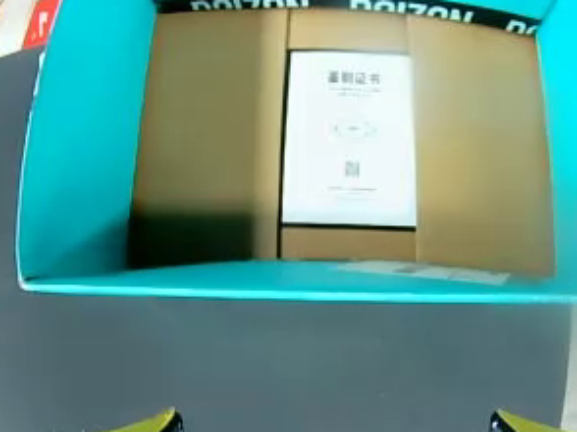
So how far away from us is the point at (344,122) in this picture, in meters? 0.360 meters.
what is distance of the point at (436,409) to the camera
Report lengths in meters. 0.319 meters.
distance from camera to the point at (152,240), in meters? 0.361 meters.
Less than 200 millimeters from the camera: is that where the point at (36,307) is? No.
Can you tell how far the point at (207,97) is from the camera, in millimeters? 375 millimeters.
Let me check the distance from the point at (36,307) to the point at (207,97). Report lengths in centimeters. 27.5 centimeters.
